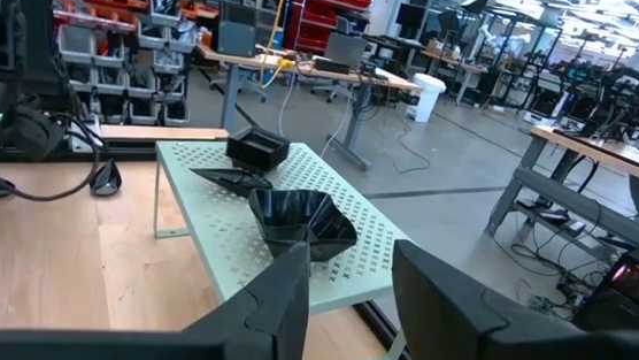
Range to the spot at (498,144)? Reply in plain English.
5.07 m from the camera.
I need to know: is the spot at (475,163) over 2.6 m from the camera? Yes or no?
Yes.
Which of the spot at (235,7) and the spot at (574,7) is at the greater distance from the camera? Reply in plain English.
the spot at (574,7)
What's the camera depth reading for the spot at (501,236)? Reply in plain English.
Maybe 2.75 m.
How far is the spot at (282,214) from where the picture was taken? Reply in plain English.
It's 0.37 m away.
